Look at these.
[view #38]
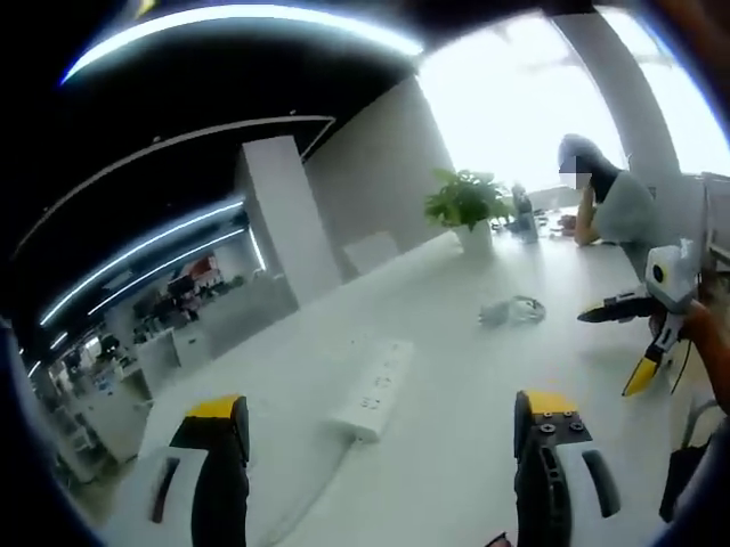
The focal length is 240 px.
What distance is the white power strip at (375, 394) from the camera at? It's roughly 30.7 cm from the lens.
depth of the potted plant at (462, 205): Roughly 82.3 cm from the viewpoint.
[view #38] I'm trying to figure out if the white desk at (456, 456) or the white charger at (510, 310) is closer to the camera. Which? I'd say the white desk.
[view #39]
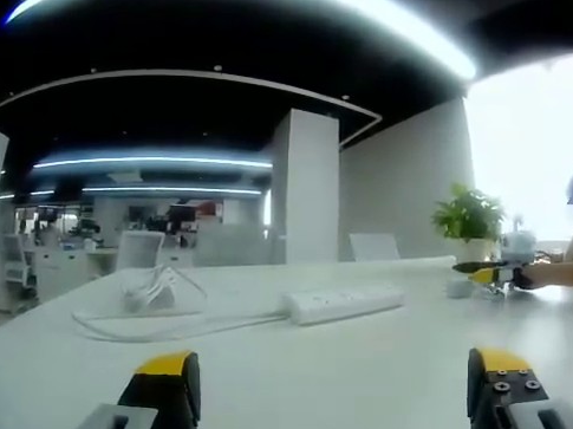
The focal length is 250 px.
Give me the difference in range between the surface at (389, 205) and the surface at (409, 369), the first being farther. My estimate is 295.4 cm.
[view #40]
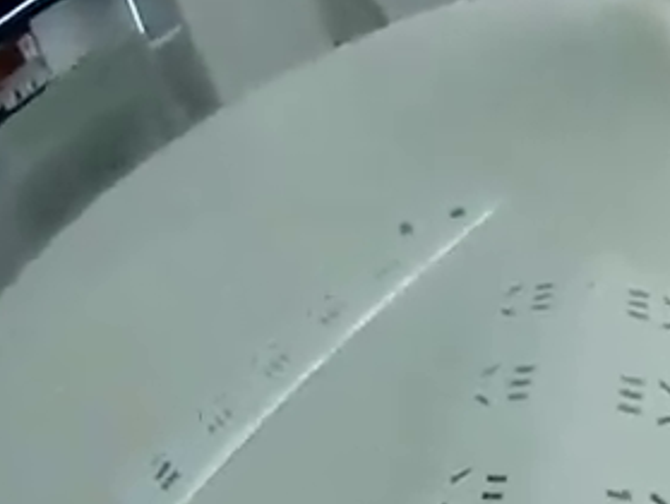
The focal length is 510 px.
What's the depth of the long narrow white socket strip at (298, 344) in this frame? It's 27.6 cm away.
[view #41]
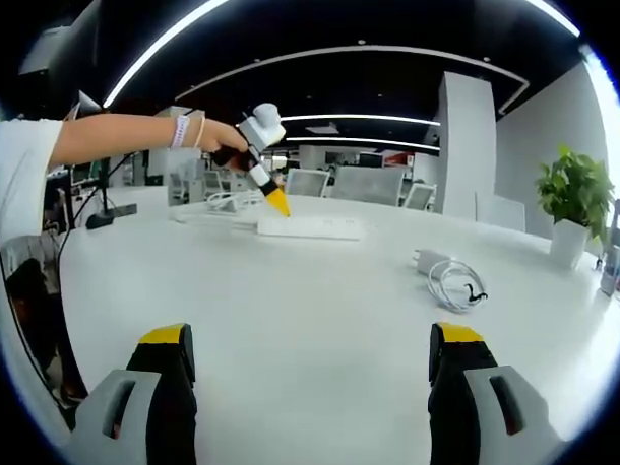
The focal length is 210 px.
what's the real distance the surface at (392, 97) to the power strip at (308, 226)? Estimated: 404.4 cm.
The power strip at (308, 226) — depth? The depth is 39.3 cm.
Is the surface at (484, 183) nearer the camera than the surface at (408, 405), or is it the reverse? The surface at (408, 405) is nearer.
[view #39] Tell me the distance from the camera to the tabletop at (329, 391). Estimated at 15.5 cm.
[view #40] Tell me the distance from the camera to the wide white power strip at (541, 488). It's about 13.5 cm away.
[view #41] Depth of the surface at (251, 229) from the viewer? Estimated at 42.9 cm.
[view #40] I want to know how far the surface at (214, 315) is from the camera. 33.2 cm, roughly.
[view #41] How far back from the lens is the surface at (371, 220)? Roughly 61.2 cm.
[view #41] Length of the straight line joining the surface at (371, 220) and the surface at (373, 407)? Around 56.1 cm.
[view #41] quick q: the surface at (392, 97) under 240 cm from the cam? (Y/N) N.
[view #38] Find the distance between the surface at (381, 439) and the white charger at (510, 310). Around 32.4 cm, point to point.
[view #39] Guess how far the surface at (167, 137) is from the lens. Looks like 385.8 cm.
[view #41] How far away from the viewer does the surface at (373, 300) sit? About 20.2 cm from the camera.
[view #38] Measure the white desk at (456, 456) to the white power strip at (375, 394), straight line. About 14.1 cm.
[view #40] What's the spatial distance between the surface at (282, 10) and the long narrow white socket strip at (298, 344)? Best guess: 255.7 cm.
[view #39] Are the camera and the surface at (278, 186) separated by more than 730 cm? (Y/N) N.
